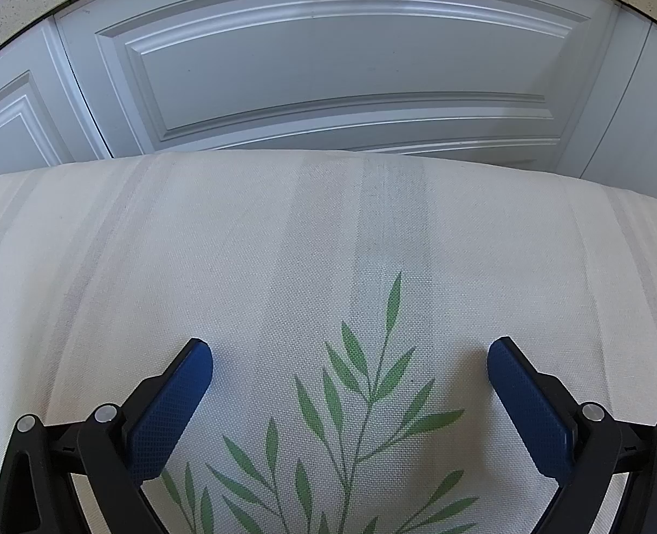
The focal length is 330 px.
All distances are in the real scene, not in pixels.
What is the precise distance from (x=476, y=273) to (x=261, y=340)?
0.087 meters

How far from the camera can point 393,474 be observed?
88 mm

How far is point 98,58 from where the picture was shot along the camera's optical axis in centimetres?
25.8

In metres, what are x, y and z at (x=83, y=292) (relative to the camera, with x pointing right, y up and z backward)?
(-0.118, -0.014, -0.128)

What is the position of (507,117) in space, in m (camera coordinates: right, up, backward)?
(0.288, 0.241, -0.448)

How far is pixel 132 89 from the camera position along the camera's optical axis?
31.0 cm

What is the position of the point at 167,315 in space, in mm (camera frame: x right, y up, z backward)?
(-64, -20, -122)

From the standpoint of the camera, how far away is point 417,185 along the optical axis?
0.152 metres

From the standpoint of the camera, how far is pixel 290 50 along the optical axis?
0.316 meters

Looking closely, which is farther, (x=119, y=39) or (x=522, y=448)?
(x=119, y=39)

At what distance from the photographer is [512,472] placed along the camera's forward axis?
0.272 ft

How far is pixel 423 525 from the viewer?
0.078 meters

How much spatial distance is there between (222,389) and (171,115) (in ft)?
1.237

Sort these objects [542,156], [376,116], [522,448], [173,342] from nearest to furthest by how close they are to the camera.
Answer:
[522,448] → [173,342] → [376,116] → [542,156]

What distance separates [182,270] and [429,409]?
0.110m

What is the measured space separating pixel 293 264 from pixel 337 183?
0.048 metres

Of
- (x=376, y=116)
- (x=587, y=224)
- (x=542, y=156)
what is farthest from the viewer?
(x=542, y=156)

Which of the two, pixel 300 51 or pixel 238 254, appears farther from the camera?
pixel 300 51

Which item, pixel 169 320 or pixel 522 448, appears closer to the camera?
pixel 522 448

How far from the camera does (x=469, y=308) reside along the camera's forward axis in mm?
117

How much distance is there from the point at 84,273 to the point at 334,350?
12.8cm

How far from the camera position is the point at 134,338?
0.116 meters

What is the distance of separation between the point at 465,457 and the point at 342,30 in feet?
1.284
